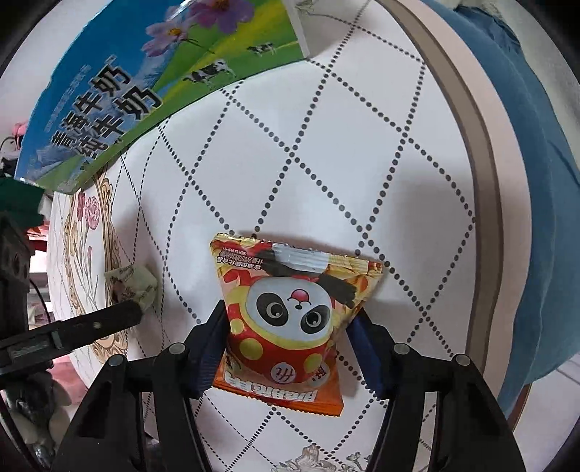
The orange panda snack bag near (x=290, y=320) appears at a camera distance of 9 cm.
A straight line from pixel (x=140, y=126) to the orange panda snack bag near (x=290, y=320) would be 19 cm long.
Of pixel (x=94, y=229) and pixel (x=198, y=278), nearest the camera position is pixel (x=198, y=278).
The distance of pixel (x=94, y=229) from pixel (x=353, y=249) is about 26 cm.
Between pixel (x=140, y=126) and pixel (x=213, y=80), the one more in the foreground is pixel (x=213, y=80).
